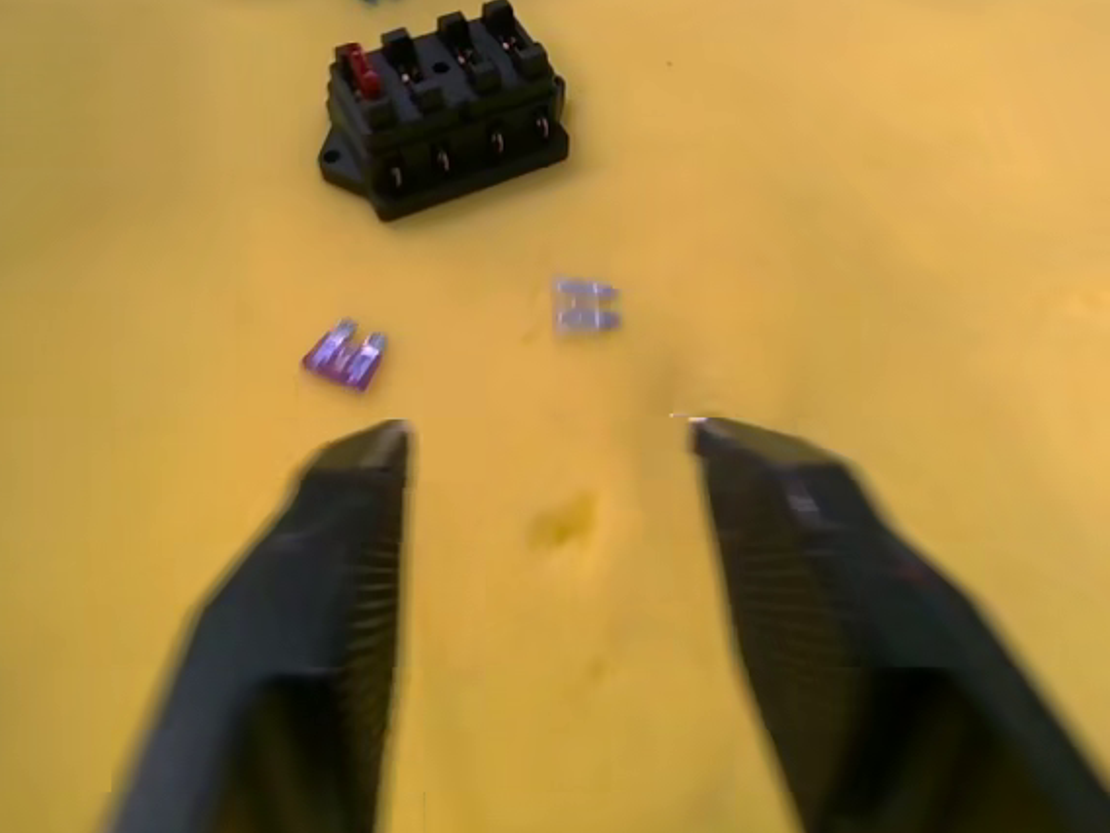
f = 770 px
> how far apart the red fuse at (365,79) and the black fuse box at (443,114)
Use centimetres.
2.3
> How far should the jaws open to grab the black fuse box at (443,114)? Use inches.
1.9
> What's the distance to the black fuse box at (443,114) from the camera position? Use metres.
0.213
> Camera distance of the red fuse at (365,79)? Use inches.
8.3
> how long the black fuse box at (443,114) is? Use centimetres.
7.4
